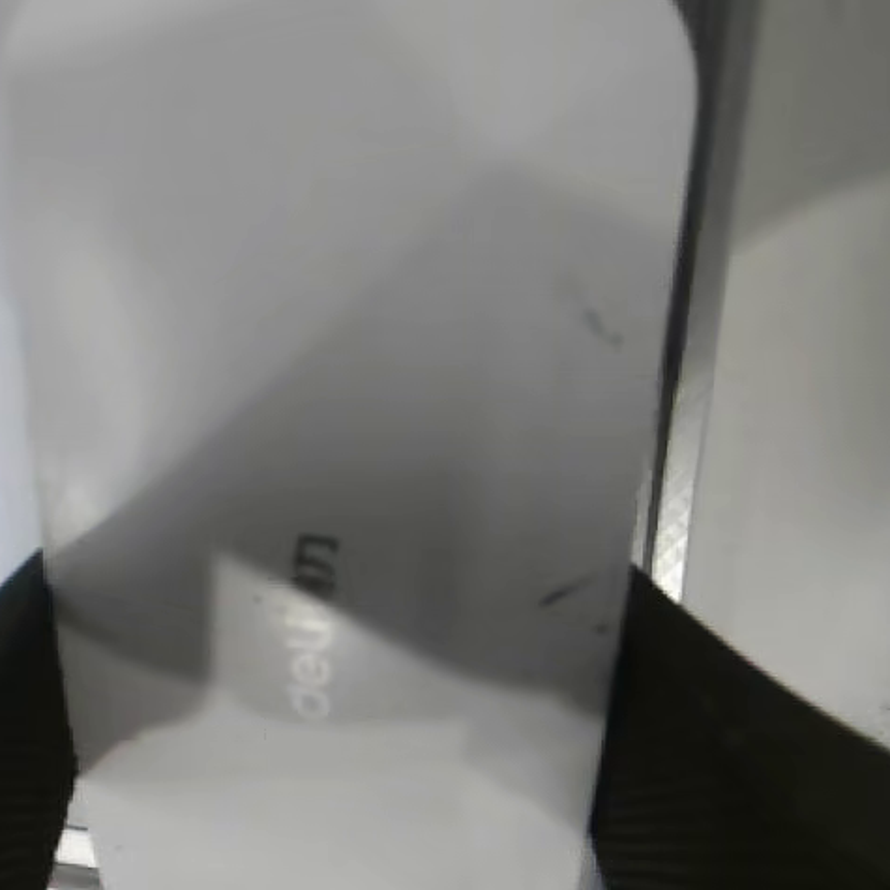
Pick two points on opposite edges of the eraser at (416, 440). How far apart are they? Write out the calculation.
Real span ≈ 5.9 cm
Edges: (38, 440), (651, 440)
Apparent span = 651 - 38 = 613 px
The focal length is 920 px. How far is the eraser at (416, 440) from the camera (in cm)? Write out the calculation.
Depth = focal length · real span / apparent span = 920 · 5.9 / 613 = 8.9 cm
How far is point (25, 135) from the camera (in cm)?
8.1
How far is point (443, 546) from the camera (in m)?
0.089
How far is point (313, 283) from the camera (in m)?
0.082
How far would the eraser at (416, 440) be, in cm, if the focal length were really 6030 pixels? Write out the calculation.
Depth = focal length · real span / apparent span = 6030 · 5.9 / 613 = 58.0 cm
